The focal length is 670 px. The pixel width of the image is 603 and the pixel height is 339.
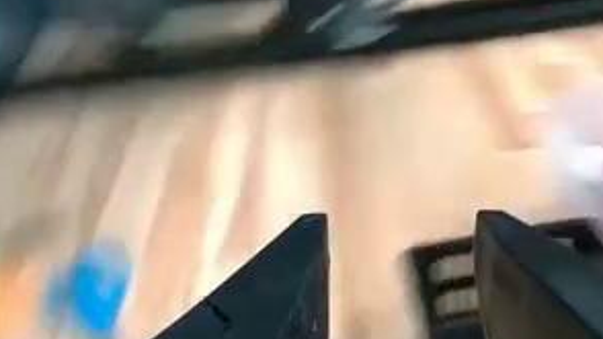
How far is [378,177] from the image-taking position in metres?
0.53

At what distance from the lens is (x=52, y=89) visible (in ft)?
2.44

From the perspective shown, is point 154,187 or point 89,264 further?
point 154,187

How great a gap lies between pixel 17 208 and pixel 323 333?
54.2 cm

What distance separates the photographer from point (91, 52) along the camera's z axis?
0.80m

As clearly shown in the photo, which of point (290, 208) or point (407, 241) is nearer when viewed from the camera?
point (407, 241)

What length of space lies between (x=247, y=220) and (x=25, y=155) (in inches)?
10.42

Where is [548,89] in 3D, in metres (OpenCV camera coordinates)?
(0.226, -0.073, 0.595)

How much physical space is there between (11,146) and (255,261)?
25.54 inches

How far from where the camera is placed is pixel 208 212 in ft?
1.74

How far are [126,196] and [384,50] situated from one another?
30.5 cm

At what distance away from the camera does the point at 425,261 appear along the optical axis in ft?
1.26

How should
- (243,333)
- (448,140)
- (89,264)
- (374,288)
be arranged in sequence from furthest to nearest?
(448,140) → (89,264) → (374,288) → (243,333)

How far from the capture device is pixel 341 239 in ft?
1.57

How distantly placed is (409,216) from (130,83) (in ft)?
1.25

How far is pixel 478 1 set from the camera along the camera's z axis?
0.75 metres

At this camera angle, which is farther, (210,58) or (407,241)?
(210,58)

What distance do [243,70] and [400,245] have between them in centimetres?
33.0

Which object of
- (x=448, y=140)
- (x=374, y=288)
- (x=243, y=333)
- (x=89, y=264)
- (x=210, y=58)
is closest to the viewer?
(x=243, y=333)

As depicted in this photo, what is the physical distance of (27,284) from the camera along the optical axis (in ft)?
1.63

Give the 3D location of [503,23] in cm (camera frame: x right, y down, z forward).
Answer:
(21.4, -15.4, 68.9)

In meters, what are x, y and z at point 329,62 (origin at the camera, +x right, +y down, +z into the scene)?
(0.030, -0.114, 0.713)

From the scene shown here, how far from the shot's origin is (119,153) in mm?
629
